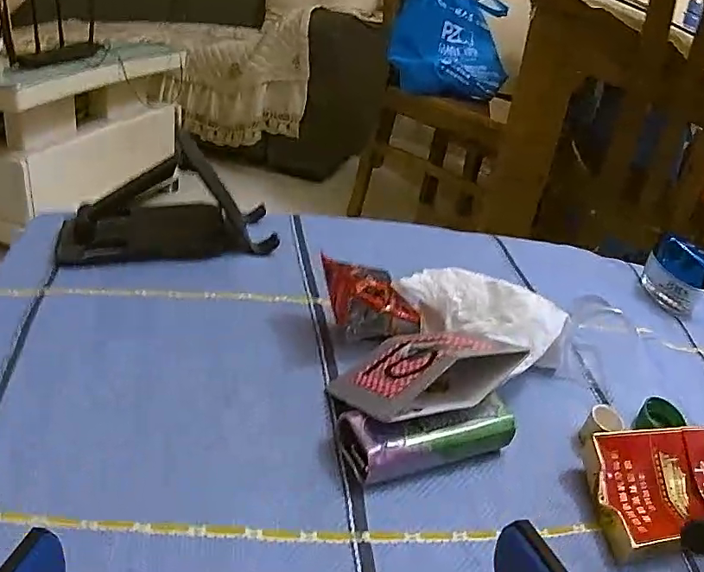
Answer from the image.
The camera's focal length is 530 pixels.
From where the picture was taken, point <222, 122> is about 1.66m away.
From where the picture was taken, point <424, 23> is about 1.20m away.
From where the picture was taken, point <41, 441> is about 0.19m away.
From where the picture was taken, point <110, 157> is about 1.22m away.
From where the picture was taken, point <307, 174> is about 1.70m away.
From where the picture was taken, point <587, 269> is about 0.44m away.
